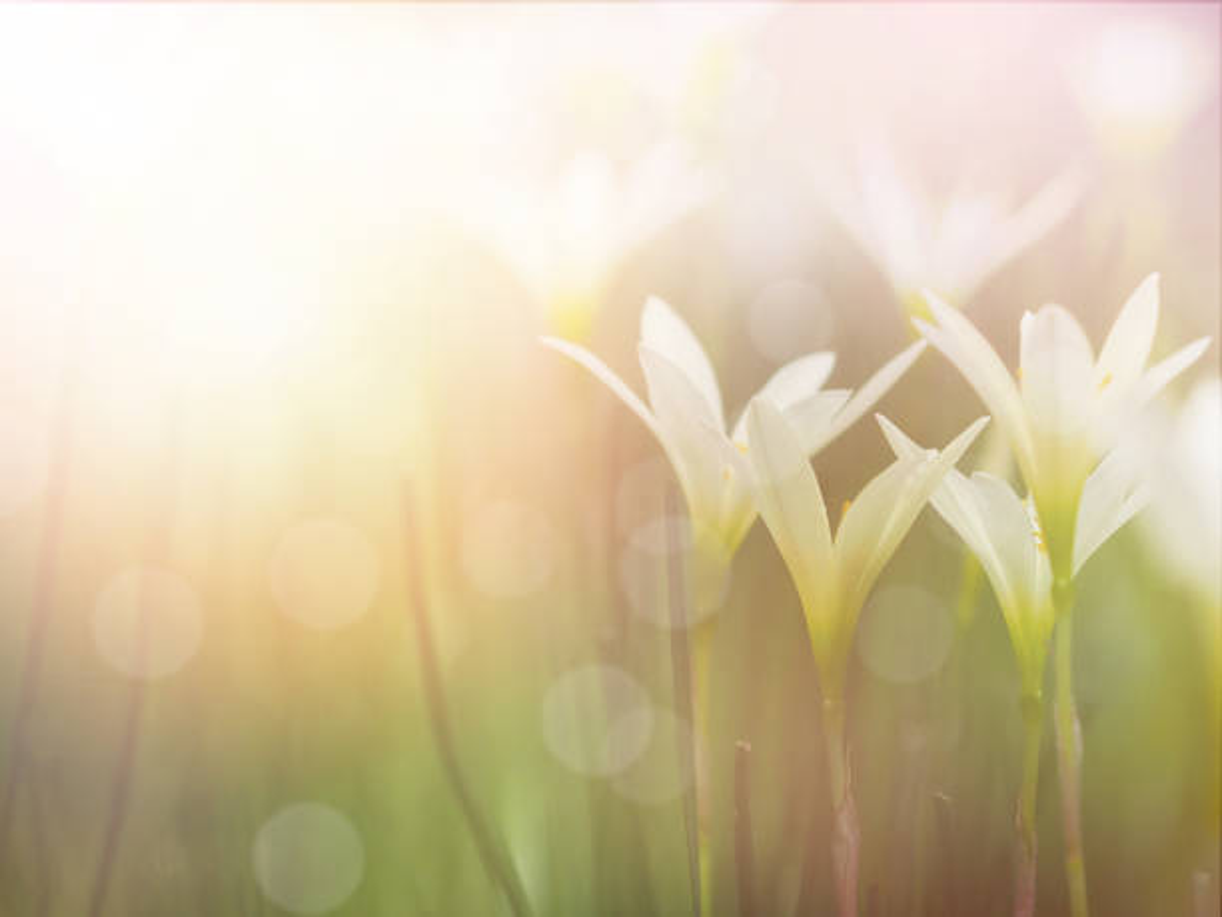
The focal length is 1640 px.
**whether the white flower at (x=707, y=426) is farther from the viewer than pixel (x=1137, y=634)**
No.

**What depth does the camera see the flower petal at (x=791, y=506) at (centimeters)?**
22.6cm.

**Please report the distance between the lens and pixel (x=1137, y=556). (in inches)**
12.7in.

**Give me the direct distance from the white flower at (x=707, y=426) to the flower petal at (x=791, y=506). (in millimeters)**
16mm.

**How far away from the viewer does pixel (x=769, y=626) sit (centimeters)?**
32.5cm.

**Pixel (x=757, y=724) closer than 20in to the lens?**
Yes.

